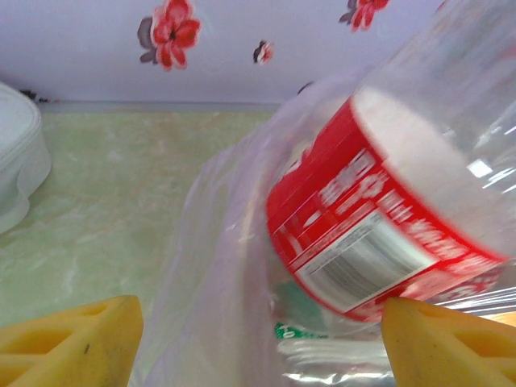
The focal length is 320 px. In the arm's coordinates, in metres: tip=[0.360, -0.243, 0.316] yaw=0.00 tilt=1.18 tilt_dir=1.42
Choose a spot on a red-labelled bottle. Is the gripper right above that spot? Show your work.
Red-labelled bottle: pixel (362, 226)
Going straight down, the gripper lands at: (162, 385)
Gap right in the image ≈ 0.017 m
Gap up in the image ≈ 0.010 m
Image right, in the arm's axes = (cos(yaw), sin(yaw)) = (cos(0.00), sin(0.00)) = (1.000, 0.000)
Image up, in the arm's axes = (-sin(yaw), cos(yaw)) = (0.000, 1.000)
Move = gap right * image right + gap up * image up = 0.017 * (1.000, 0.000) + 0.010 * (0.000, 1.000) = (0.017, 0.010) m
New position = tip + move = (0.360, -0.243) + (0.017, 0.010) = (0.377, -0.233) m
Length of the move = sqrt(0.017^2 + 0.010^2) = 0.01972 m
Lined up (within 0.02 m)? 0.01972 < 0.02, so yes
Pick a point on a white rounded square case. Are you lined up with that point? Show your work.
White rounded square case: pixel (16, 160)
Going straight down, the gripper lands at: (162, 385)
Gap right in the image ≈ -0.189 m
Gap up in the image ≈ 0.179 m
Image right, in the arm's axes = (cos(yaw), sin(yaw)) = (cos(0.00), sin(0.00)) = (1.000, 0.000)
Image up, in the arm's axes = (-sin(yaw), cos(yaw)) = (0.000, 1.000)
Move = gap right * image right + gap up * image up = -0.189 * (1.000, 0.000) + 0.179 * (0.000, 1.000) = (-0.189, 0.179) m
New position = tip + move = (0.360, -0.243) + (-0.189, 0.179) = (0.171, -0.064) m
Length of the move = sqrt((-0.189)^2 + 0.179^2) = 0.260 m
Lined up (within 0.02 m)? 0.260 >= 0.02, so no
